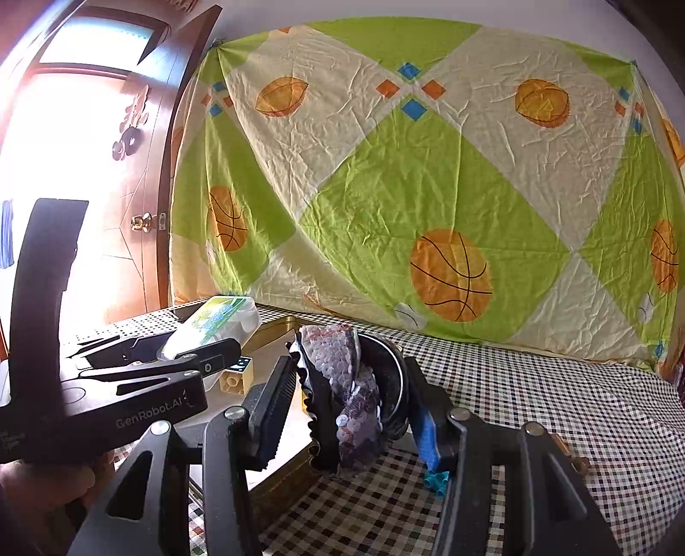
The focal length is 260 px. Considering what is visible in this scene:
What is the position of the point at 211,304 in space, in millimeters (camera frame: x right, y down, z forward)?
(-108, 8, 193)

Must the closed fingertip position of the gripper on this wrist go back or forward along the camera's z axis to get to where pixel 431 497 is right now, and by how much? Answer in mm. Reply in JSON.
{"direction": "forward", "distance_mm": 27}

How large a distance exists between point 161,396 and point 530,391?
42.1 cm

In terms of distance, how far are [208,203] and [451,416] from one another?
699 mm

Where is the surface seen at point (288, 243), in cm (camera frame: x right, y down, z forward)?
(-12.3, -10.9, 55.4)

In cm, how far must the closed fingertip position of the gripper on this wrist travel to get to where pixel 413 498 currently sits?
13.9

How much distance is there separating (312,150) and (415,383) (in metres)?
0.50

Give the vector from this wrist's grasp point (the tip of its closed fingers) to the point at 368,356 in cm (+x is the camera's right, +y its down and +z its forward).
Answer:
(0.9, -1.1, -2.2)

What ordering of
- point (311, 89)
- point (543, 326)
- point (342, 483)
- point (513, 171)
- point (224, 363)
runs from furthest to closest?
1. point (311, 89)
2. point (543, 326)
3. point (513, 171)
4. point (342, 483)
5. point (224, 363)

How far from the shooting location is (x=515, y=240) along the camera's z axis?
1.238ft

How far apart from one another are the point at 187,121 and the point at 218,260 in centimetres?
45.0

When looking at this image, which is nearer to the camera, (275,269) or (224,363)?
(224,363)

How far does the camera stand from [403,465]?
0.636 ft

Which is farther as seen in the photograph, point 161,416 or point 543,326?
point 543,326

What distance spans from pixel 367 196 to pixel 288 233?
0.634ft

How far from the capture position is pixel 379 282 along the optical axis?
1.608 feet

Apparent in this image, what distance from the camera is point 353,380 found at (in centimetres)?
9.8

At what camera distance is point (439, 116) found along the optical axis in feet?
1.23

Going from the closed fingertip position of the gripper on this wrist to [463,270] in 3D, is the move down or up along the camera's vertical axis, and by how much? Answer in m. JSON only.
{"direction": "up", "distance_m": 0.079}

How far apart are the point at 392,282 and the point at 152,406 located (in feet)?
1.43

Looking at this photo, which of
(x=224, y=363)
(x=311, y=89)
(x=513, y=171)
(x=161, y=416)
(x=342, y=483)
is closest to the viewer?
(x=161, y=416)

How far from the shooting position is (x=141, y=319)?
43.7 centimetres

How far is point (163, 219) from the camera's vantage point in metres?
0.65

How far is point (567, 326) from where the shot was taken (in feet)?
1.19

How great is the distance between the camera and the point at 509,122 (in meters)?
0.33

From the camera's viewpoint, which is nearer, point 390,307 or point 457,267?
point 457,267

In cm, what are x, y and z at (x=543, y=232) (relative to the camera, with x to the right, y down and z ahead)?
(34.5, -10.8, 35.5)
